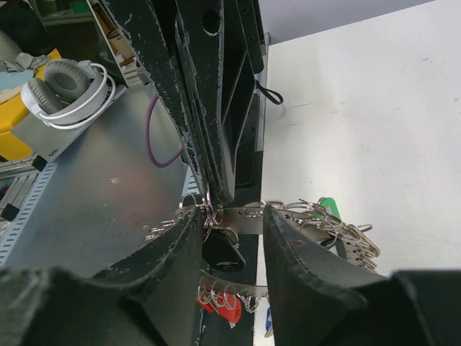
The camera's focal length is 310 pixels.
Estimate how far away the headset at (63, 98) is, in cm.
70.0
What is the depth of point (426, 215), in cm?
33.3
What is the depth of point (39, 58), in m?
2.396
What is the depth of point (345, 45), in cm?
56.0
